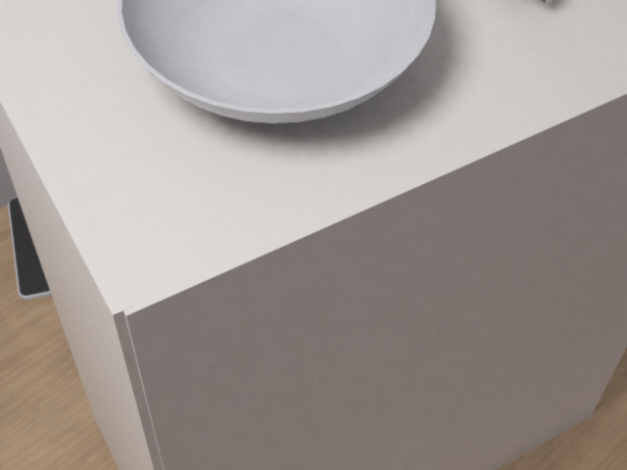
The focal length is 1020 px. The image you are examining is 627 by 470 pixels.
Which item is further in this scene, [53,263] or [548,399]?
[548,399]

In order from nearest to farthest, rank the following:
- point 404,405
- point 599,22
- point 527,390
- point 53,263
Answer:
point 599,22, point 53,263, point 404,405, point 527,390

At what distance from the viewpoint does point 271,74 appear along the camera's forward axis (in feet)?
2.07

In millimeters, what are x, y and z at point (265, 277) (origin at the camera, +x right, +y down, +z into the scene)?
(-27, 24, 574)

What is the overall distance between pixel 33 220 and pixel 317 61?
0.27m

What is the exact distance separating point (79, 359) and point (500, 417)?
40.0 cm

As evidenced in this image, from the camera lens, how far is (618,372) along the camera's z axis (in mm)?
1182

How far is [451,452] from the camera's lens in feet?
3.23

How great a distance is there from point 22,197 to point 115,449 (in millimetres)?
342

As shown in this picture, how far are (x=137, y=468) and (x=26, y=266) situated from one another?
0.49 m

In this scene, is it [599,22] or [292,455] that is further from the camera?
[292,455]

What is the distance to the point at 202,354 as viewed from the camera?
60.1 centimetres

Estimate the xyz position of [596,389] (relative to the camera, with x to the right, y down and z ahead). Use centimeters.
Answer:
(29.7, 16.2, 107.8)

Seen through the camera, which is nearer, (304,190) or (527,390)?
(304,190)

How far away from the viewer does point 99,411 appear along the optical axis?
1.00 meters

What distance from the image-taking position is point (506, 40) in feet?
2.16

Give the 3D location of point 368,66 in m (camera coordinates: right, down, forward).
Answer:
(0.034, -0.104, 0.629)

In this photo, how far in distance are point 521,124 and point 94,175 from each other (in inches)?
10.01

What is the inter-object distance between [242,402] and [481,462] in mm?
461

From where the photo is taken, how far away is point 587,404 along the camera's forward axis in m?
1.10

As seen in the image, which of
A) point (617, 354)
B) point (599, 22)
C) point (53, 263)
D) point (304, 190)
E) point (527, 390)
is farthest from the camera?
point (617, 354)

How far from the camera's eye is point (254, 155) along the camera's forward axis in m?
0.60

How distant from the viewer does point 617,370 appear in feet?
3.88
